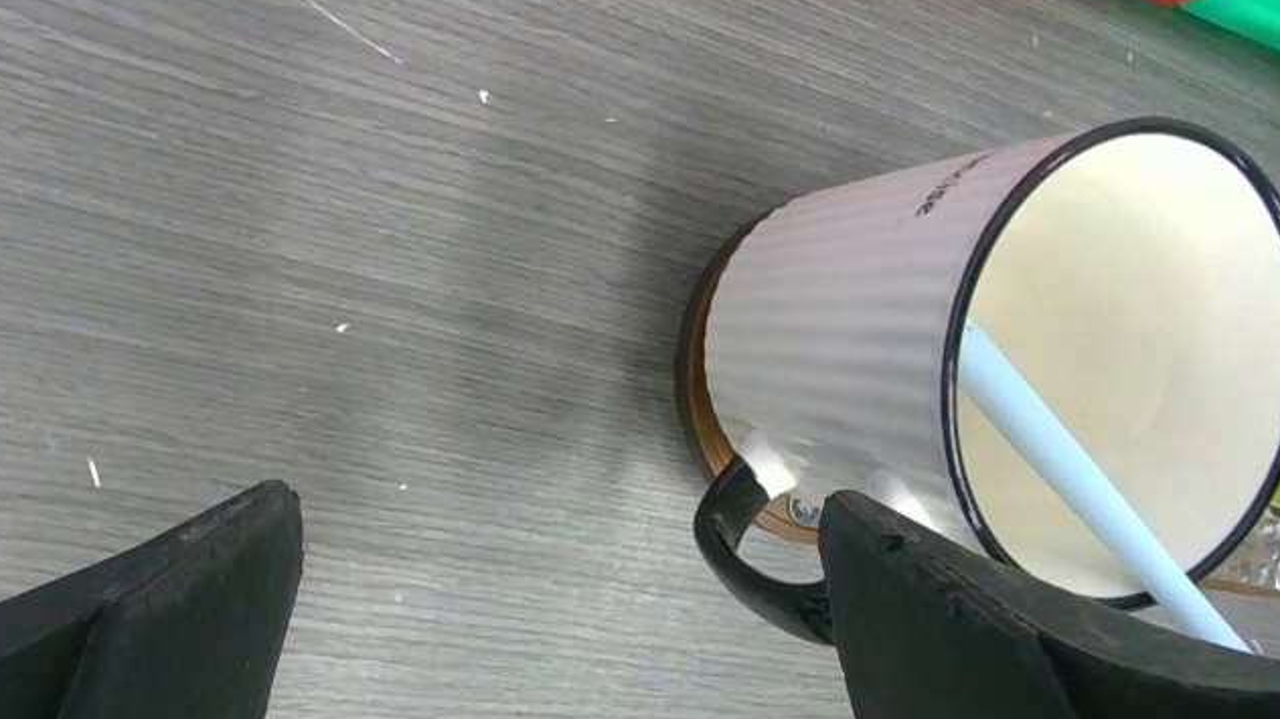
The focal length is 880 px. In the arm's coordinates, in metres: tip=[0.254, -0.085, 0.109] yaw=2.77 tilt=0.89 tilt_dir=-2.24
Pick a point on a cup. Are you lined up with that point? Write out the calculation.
Cup: at (1100, 240)
Going straight down, the gripper lands at: (444, 455)
Gap right in the picture: about 0.123 m
Gap up in the picture: about 0.051 m
Picture right, in the arm's axes = (cos(yaw), sin(yaw)) = (cos(2.77), sin(2.77)) = (-0.932, 0.363)
Picture up, in the arm's axes = (-sin(yaw), cos(yaw)) = (-0.363, -0.932)
Move = gap right * picture right + gap up * picture up = 0.123 * (-0.932, 0.363) + 0.051 * (-0.363, -0.932) = (-0.133, -0.003) m
Goal = tip + move = (0.254, -0.085) + (-0.133, -0.003) = (0.121, -0.088) m
Length of the move = sqrt((-0.133)^2 + (-0.003)^2) = 0.133 m
Lined up (within 0.02 m)? 0.133 >= 0.02, so no
